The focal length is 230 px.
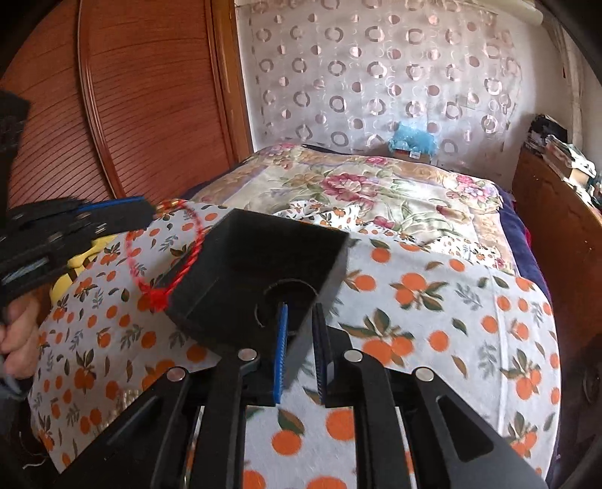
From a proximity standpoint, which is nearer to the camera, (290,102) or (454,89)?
(454,89)

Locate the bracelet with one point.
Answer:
[196,230]

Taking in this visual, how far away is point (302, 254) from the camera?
8.61 inches

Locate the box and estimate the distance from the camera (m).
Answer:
(241, 286), 0.229 m

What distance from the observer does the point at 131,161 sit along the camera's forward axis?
0.679 m

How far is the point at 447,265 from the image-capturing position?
22.2cm

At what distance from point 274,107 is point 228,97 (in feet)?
3.030

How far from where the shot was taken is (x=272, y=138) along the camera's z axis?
2.044 m

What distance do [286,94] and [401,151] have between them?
109.1cm

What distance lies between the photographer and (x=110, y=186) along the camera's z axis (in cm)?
62.6

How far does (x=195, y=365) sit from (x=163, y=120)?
101.3cm

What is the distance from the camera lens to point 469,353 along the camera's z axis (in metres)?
0.151

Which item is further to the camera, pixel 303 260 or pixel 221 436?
pixel 303 260

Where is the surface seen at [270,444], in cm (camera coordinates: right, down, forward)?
(-2.1, 13.5, 12.2)

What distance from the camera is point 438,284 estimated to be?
0.211 meters

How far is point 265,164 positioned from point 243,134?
114.6 cm

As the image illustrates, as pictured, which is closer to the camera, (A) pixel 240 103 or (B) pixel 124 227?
(B) pixel 124 227

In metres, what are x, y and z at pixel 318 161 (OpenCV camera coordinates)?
(0.105, -0.507, 1.202)

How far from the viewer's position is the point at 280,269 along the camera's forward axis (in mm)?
236
